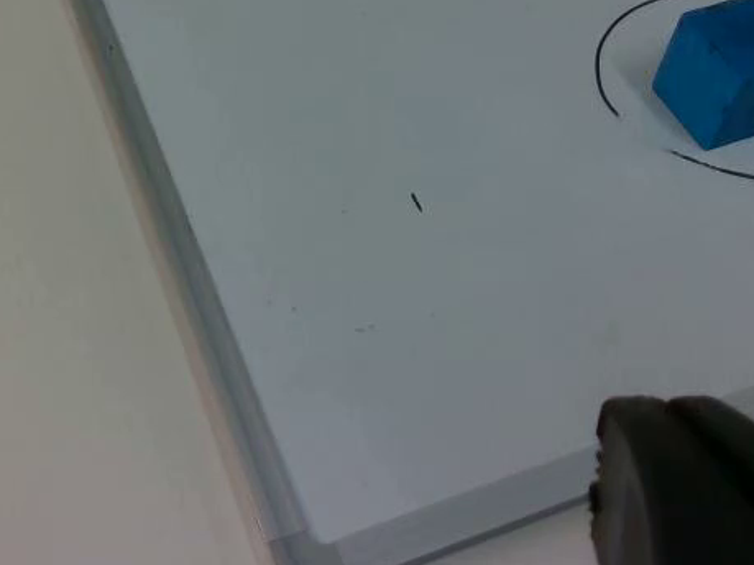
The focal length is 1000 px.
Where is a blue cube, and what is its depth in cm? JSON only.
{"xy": [726, 69], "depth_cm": 47.4}
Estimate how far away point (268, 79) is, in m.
0.54
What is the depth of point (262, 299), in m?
0.45
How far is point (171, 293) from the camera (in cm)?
45.2
